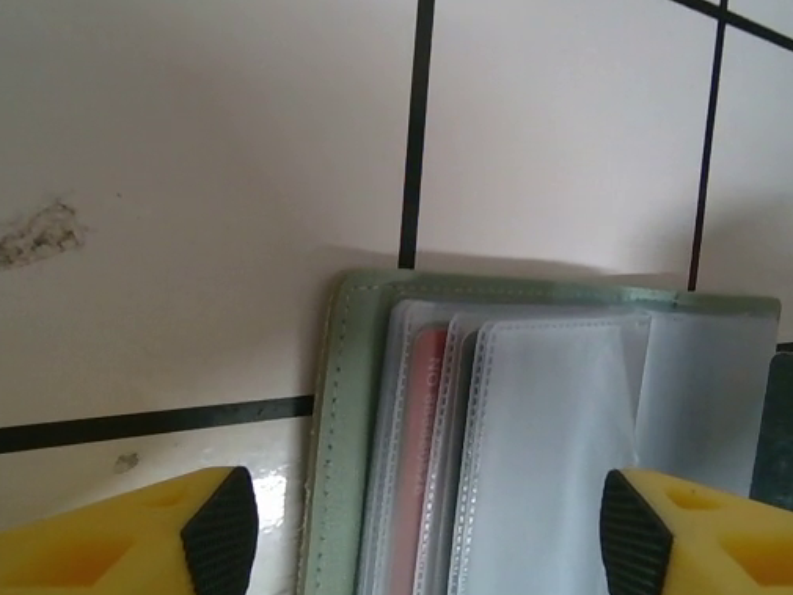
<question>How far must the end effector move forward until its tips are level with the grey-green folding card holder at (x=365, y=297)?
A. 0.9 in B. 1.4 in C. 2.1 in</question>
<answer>B. 1.4 in</answer>
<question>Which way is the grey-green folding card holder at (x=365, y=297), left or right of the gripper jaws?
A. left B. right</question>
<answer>A. left</answer>
